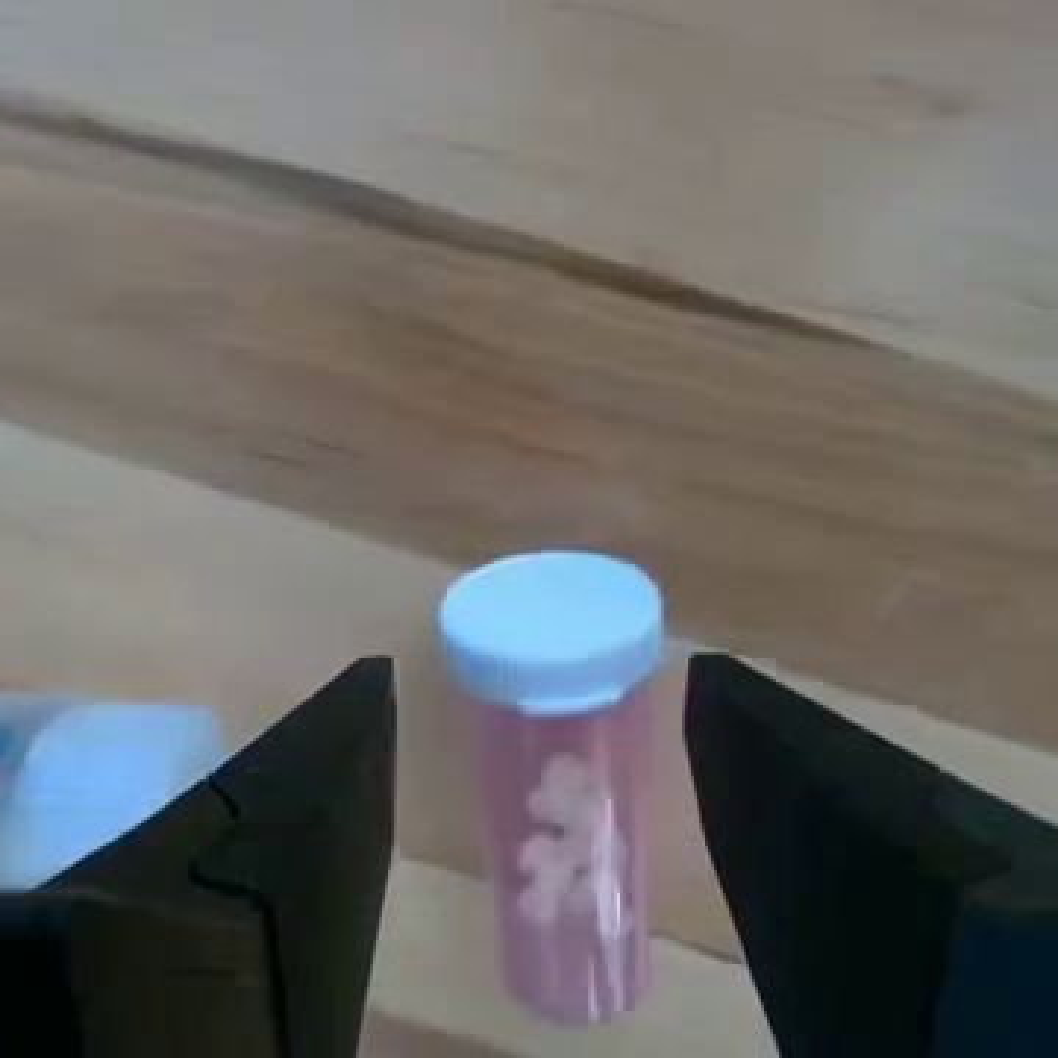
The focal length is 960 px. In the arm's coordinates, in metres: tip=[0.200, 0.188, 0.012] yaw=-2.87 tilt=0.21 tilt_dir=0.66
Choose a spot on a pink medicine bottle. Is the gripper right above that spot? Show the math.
Pink medicine bottle: at (553, 612)
Going straight down, the gripper lands at: (569, 634)
Offset right in the picture ≈ -0.003 m
Offset up in the picture ≈ 0.000 m
Picture right, in the arm's axes = (cos(yaw), sin(yaw)) = (cos(-2.87), sin(-2.87)) = (-0.963, -0.268)
Picture up, in the arm's axes = (-sin(yaw), cos(yaw)) = (0.268, -0.963)
Move = offset right × picture right + offset up × picture up = -0.003 × (-0.963, -0.268) + 0.000 × (0.268, -0.963) = (0.003, 0.001) m
Target = tip + move = (0.200, 0.188) + (0.003, 0.001) = (0.203, 0.189) m
Distance to move = √(0.003² + 0.001²) = 0.003 m
Lined up (within 0.02 m)? 0.003 < 0.02, so yes
